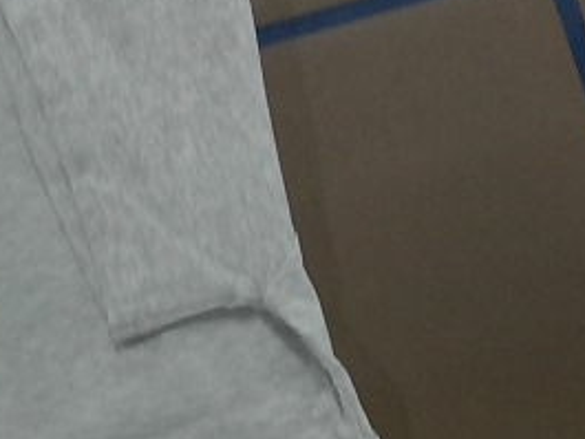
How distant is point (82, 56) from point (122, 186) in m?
0.07

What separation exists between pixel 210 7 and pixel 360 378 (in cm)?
18.0

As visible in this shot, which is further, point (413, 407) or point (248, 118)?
point (248, 118)

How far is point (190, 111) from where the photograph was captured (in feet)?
1.51

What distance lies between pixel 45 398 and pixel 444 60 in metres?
0.23

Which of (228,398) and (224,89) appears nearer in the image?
(228,398)

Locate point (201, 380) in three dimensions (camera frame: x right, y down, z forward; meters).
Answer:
(-0.039, 0.069, 0.434)

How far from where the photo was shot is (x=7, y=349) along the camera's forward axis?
1.444 ft

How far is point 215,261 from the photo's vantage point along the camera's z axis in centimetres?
44.5

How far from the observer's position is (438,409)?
42.8 centimetres

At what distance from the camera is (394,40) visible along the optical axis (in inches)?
18.30

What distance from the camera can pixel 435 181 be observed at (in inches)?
17.71

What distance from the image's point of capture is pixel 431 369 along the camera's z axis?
0.43 meters

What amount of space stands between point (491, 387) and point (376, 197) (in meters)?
0.10

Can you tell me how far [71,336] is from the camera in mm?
441

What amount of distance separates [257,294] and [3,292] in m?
0.11

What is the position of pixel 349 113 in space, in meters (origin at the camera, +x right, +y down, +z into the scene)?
(0.025, -0.047, 0.458)

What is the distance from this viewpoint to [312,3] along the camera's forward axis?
471mm

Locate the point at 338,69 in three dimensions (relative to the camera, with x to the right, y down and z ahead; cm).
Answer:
(2.1, -6.7, 46.3)

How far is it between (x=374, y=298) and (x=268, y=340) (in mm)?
49

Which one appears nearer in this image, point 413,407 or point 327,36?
point 413,407
